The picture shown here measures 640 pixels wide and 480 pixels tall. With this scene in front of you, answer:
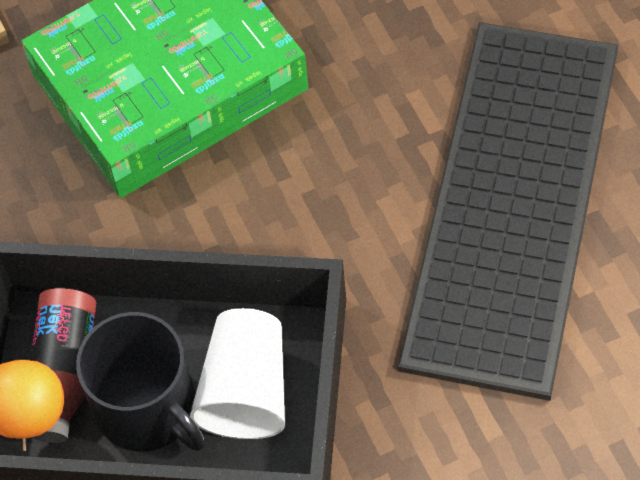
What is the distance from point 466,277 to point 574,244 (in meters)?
0.099

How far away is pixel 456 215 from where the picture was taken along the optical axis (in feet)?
5.176

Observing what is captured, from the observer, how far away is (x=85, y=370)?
1.471m

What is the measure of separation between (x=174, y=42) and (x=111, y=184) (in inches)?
5.51

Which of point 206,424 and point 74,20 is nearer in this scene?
point 206,424

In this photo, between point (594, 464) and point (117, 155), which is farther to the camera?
point (117, 155)

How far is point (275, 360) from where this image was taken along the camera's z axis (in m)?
1.475

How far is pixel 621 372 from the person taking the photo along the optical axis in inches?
59.72

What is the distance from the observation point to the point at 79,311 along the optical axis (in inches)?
59.66

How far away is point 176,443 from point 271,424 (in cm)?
8.2

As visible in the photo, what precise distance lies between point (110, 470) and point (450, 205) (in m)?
0.386

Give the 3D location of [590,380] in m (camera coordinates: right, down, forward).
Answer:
(0.226, 0.118, 1.515)

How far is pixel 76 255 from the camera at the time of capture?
151.2 centimetres

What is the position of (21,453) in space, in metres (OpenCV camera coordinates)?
(-0.249, 0.178, 1.508)

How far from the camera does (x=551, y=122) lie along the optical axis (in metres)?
1.621

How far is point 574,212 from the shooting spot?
5.160 feet
